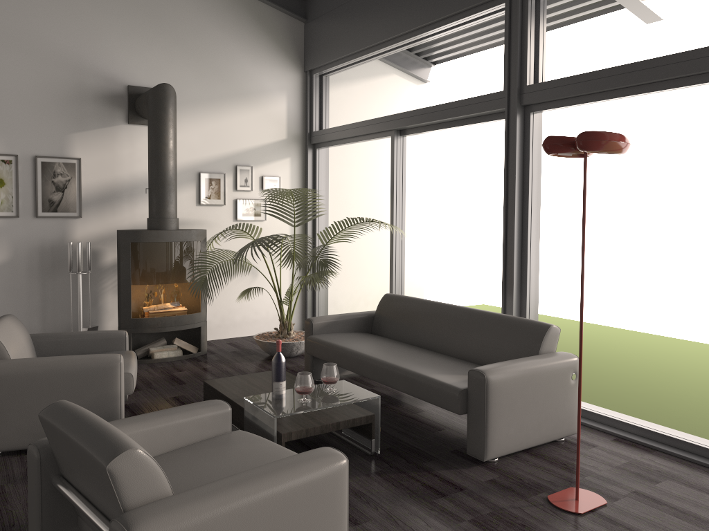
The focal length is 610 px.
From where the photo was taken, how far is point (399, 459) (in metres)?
3.52

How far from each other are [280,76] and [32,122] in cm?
265

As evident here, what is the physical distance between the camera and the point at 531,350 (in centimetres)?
390

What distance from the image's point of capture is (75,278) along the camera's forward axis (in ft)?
19.6

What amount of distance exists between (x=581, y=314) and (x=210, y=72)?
501 cm

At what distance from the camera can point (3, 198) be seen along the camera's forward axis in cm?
559

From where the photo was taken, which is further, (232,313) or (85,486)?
(232,313)

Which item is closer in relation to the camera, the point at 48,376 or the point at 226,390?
the point at 48,376

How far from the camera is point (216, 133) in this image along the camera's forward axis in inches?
263

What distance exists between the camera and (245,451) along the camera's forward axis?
255 centimetres

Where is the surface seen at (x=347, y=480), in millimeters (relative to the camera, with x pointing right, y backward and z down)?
(-24, -2239, 874)

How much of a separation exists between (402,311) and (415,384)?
128 centimetres

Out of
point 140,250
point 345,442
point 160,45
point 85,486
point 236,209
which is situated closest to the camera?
point 85,486

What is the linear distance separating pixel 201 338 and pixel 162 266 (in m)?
0.84

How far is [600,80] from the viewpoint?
399cm

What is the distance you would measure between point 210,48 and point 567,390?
16.5 ft

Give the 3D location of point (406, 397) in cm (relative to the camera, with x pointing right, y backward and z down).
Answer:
(40, -469, 120)

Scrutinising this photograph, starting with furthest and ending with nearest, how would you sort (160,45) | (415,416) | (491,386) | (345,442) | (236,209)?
(236,209), (160,45), (415,416), (345,442), (491,386)

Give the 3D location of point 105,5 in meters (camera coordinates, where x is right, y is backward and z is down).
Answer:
(-2.44, -6.01, -2.31)

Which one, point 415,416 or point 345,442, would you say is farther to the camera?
point 415,416

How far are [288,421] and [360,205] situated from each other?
15.1ft

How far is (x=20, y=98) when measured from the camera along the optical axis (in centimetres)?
564

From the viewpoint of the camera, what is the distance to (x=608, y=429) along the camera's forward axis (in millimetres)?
3986
